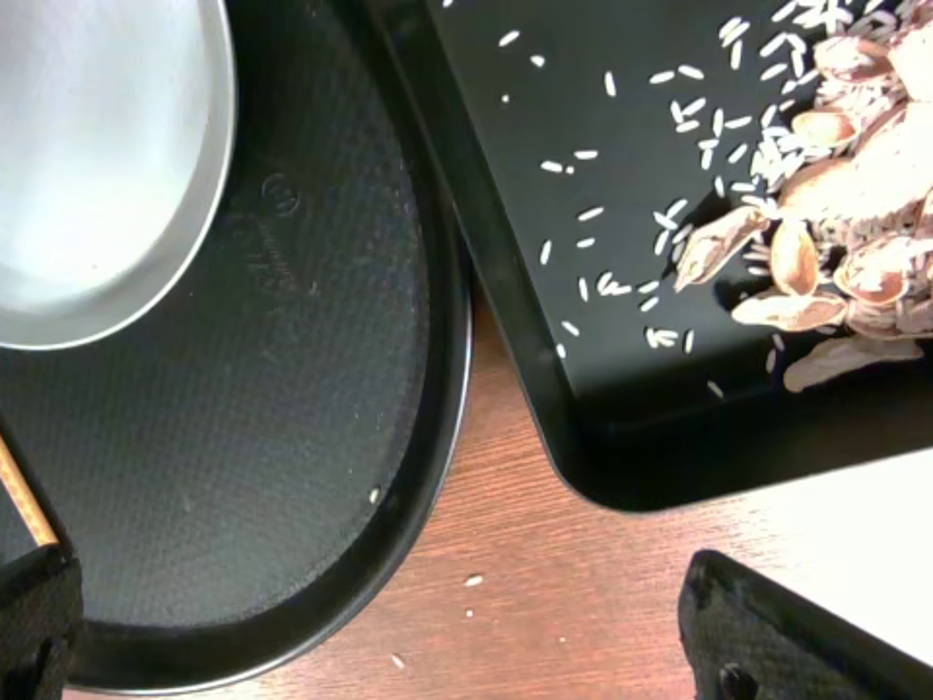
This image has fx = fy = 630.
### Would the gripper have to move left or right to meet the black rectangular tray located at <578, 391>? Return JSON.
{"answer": "right"}

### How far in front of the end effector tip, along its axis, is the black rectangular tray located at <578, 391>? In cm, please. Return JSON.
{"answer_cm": 11.9}

